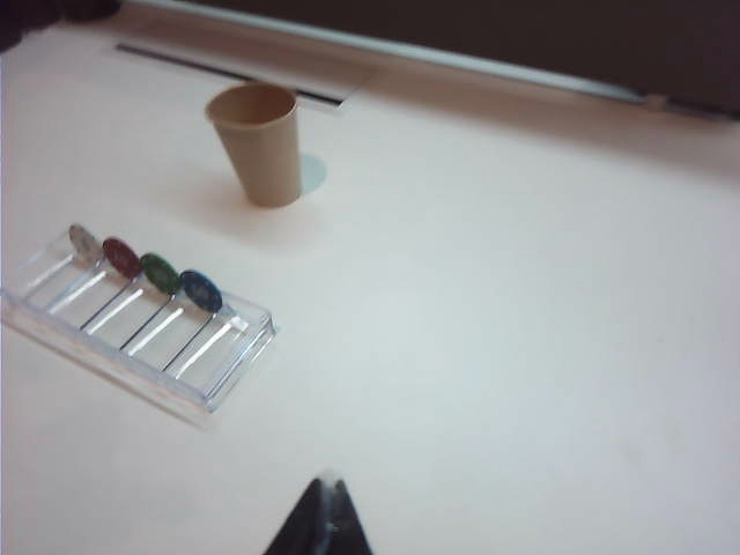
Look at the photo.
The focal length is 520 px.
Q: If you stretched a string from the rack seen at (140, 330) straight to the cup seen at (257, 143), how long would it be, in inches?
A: I get 6.7 in.
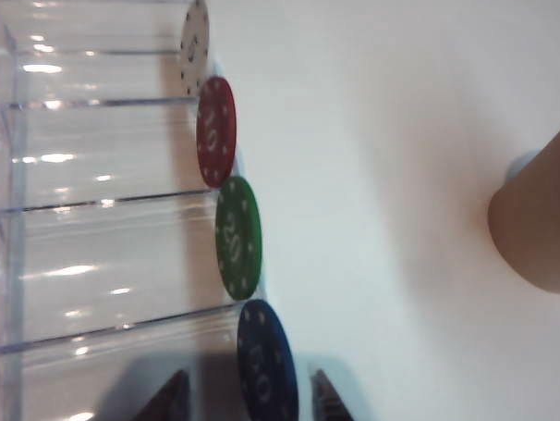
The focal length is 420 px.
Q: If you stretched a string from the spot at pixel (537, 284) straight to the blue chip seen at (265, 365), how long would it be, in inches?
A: I get 5.0 in.
